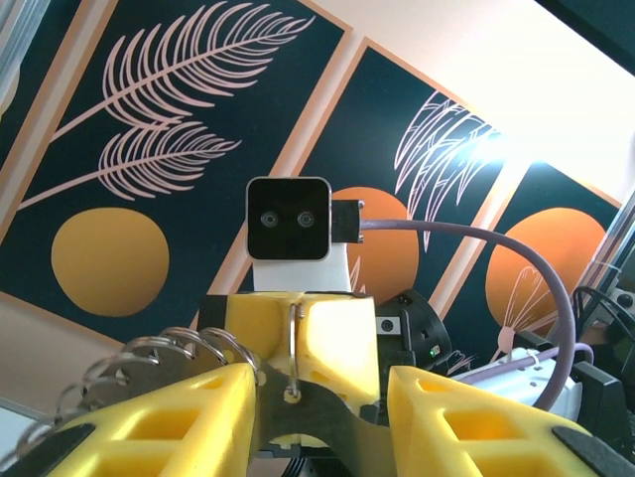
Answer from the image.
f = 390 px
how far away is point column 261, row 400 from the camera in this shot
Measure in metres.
About 0.113 metres from the camera.
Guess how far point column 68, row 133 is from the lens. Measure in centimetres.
Point column 68, row 133 sits about 58.3 centimetres away.
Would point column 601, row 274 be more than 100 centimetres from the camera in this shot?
no
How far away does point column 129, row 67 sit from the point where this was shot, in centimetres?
Approximately 58.0 centimetres.
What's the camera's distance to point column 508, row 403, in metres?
Estimated at 0.072 metres.
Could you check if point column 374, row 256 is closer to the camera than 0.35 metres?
no
